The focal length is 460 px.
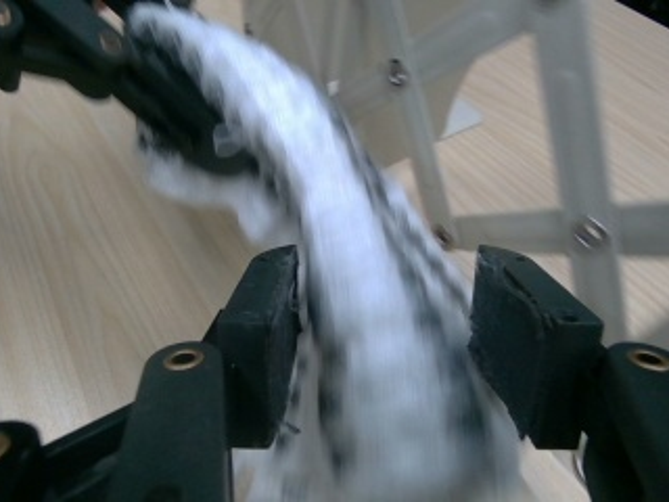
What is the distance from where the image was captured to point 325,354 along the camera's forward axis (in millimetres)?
112

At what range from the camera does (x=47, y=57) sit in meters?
0.108

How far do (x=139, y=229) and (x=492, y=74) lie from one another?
280 mm

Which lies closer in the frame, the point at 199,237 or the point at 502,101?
the point at 199,237

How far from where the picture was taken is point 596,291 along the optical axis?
0.120 m

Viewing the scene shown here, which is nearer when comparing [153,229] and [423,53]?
[423,53]

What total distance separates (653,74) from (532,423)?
0.414 m

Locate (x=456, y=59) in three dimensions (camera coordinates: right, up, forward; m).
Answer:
(0.038, 0.059, 0.138)

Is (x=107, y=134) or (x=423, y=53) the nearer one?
(x=423, y=53)

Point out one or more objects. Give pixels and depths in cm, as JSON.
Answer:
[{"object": "grey scissor rack", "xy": [550, 210], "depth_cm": 12.8}, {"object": "blurred white knitted cloth", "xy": [364, 346], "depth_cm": 11.4}, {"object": "table", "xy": [38, 272], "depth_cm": 21.5}]

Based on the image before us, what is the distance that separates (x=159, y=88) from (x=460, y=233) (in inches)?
4.29

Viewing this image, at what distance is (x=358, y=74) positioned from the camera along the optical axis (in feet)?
0.581

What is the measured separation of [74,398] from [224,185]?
113 millimetres

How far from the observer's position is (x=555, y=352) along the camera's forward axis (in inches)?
2.76

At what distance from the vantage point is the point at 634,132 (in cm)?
31.7

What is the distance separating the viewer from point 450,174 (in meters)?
0.276

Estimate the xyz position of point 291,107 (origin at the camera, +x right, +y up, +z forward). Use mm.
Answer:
(-12, 41, 131)

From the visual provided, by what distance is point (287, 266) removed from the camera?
90mm
